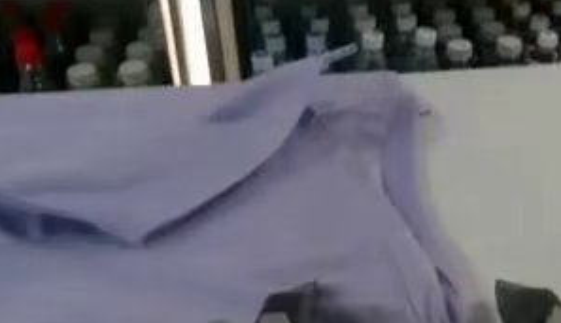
Distance (the shirt at (104, 221), the spot at (291, 159)): 3 inches
the spot at (118, 114) distance from the spot at (503, 31): 30 inches
